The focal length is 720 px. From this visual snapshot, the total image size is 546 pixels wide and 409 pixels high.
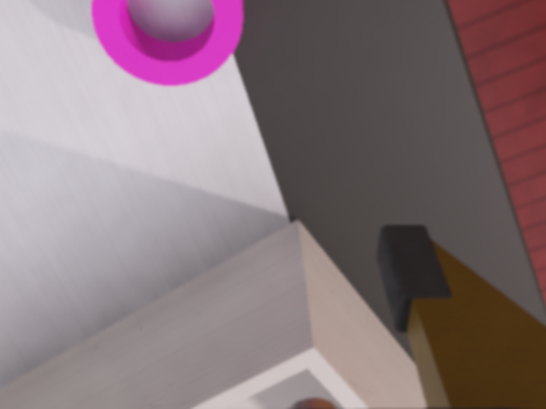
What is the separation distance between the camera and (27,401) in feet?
1.088

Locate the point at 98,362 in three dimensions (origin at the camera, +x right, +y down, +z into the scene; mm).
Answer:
(-77, 70, 319)

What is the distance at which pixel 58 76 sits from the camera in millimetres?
267

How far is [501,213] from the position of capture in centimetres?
31.1

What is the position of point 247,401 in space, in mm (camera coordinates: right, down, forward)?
(-13, 99, 365)

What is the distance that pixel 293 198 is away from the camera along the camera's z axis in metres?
0.303

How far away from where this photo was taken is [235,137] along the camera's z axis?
0.285 meters

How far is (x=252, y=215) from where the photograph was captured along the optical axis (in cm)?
30.6

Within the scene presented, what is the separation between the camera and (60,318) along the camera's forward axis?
0.334 meters

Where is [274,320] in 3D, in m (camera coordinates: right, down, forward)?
(0.000, 0.043, 0.268)

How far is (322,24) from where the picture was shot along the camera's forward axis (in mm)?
261

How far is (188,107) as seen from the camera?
0.907ft
